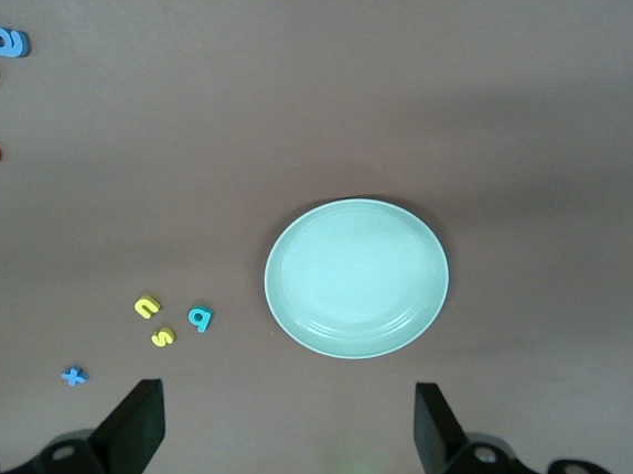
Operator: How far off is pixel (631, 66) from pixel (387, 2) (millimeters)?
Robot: 232 mm
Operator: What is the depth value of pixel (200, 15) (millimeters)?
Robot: 381 mm
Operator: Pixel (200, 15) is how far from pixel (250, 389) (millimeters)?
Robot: 439 mm
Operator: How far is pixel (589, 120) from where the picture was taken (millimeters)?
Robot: 405 mm
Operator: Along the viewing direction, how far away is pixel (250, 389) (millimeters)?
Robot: 562 mm
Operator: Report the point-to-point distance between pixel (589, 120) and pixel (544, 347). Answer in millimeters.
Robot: 273 mm
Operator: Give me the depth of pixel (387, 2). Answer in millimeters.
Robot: 371 mm
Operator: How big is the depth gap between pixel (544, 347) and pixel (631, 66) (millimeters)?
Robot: 134 mm
